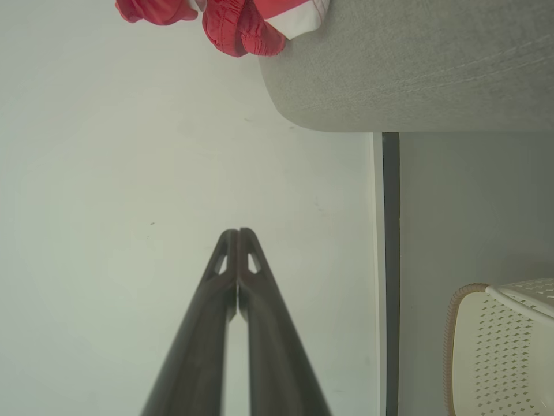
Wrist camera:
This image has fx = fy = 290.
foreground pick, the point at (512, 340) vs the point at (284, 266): The point at (512, 340).
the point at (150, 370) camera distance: 65.5 cm.
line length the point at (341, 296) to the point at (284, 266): 18.5 cm.
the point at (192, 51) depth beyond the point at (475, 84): 36.3 cm.
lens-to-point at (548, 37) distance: 11.4 cm.
